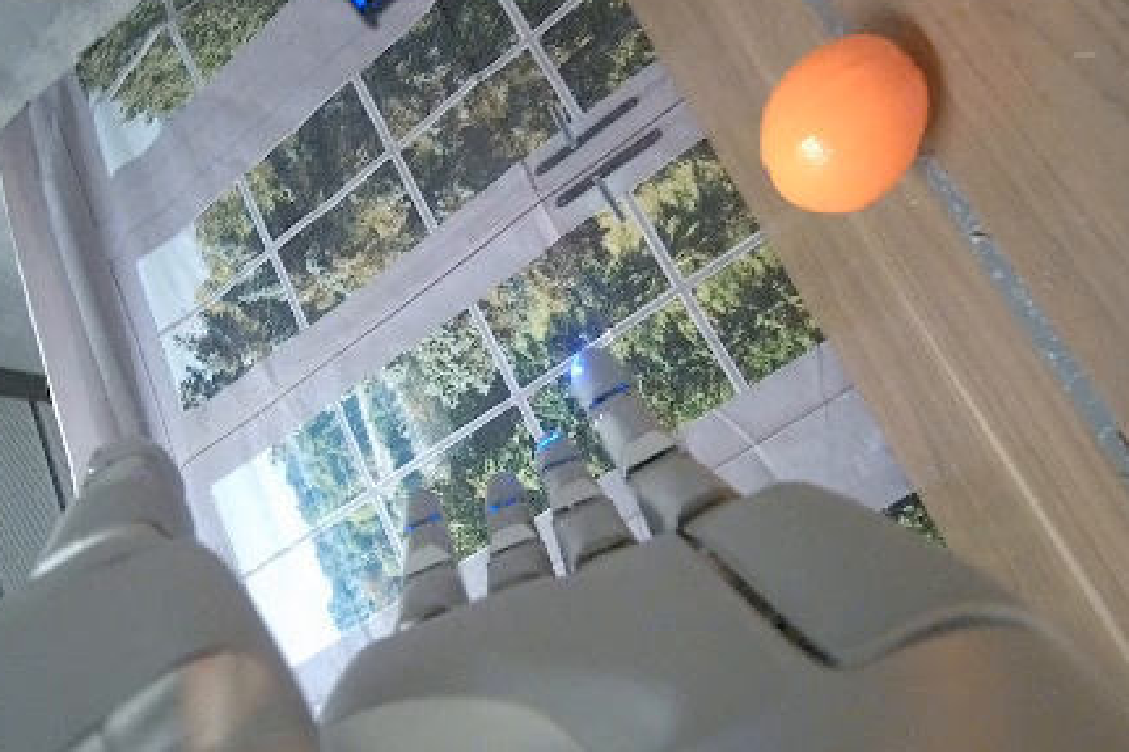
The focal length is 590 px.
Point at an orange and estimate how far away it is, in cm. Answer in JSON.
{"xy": [842, 127], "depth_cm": 27.8}
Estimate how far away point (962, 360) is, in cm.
36.3
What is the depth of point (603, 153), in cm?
63.1
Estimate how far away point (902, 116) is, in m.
0.27
